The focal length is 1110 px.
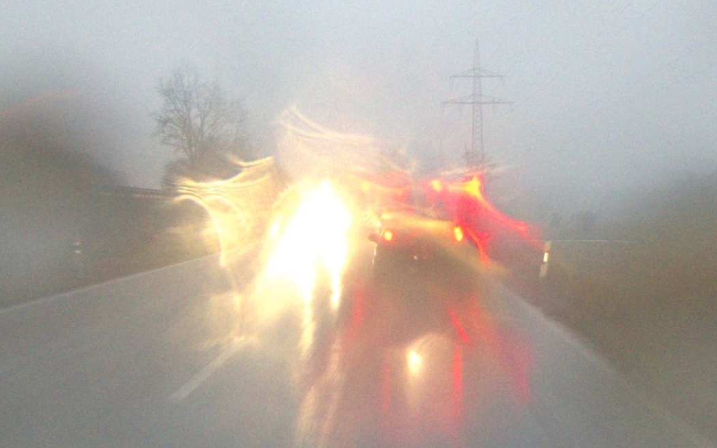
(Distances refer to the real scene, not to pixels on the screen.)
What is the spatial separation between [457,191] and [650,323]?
501 cm

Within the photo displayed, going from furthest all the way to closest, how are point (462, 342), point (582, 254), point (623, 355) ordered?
point (582, 254)
point (462, 342)
point (623, 355)

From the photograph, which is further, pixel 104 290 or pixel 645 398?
pixel 104 290

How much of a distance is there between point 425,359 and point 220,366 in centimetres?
683

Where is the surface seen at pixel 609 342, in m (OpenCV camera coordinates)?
(2.87, 1.30, 12.55)

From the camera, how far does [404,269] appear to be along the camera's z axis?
56.9ft

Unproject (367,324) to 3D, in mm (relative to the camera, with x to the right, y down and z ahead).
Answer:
(138, 1480, 17218)

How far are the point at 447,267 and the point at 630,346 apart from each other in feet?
18.7

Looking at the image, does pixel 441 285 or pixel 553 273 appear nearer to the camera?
pixel 441 285

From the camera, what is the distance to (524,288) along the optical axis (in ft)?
75.4

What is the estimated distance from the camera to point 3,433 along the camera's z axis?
25.4ft

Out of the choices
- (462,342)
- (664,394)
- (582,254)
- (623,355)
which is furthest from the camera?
(582,254)

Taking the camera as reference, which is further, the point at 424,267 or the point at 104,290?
the point at 104,290

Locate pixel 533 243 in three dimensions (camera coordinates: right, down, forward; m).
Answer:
(3.64, 0.39, 22.91)

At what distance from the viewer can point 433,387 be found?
17.1m

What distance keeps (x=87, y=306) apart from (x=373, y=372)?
8133 millimetres

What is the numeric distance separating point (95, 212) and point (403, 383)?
8656mm

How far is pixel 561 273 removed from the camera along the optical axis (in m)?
22.8

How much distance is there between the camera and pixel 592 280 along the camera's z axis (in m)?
18.2

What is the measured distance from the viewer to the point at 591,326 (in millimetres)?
14647

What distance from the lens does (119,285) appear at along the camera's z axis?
22.9m

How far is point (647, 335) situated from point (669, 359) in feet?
6.85

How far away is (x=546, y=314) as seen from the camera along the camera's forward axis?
1641 centimetres
